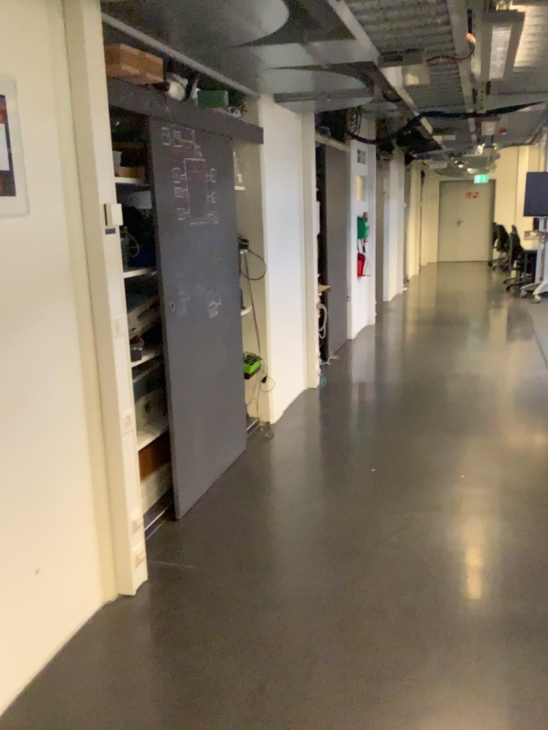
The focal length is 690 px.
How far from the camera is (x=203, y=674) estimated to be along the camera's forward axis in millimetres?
2275

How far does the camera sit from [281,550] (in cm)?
309

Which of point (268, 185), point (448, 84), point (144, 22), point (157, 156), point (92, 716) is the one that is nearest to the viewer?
point (92, 716)

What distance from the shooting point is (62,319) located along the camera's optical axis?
2413mm

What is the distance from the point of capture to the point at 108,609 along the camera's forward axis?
268 centimetres

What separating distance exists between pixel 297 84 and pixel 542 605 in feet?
9.56

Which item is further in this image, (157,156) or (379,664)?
(157,156)

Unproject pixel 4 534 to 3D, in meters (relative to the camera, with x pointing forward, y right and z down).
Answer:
(2.14, -0.83, 0.52)

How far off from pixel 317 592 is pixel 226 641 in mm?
453

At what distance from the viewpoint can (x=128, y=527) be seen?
278cm

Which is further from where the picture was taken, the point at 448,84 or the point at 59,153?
the point at 448,84

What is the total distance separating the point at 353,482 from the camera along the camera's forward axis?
3818 mm

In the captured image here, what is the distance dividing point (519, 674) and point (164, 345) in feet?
6.55

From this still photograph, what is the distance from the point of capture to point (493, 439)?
172 inches

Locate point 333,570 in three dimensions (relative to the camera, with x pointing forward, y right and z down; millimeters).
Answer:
(2904, 252, 865)

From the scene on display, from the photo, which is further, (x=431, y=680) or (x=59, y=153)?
(x=59, y=153)

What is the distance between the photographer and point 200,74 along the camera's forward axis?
345 centimetres

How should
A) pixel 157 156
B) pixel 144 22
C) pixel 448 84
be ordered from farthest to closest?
pixel 448 84, pixel 157 156, pixel 144 22

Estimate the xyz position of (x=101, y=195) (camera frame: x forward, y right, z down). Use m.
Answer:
(2.48, -0.61, -0.60)

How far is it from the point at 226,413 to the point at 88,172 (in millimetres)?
1902

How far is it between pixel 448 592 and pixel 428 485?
108 cm

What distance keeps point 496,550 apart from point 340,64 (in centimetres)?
242

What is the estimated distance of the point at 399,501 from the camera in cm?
354
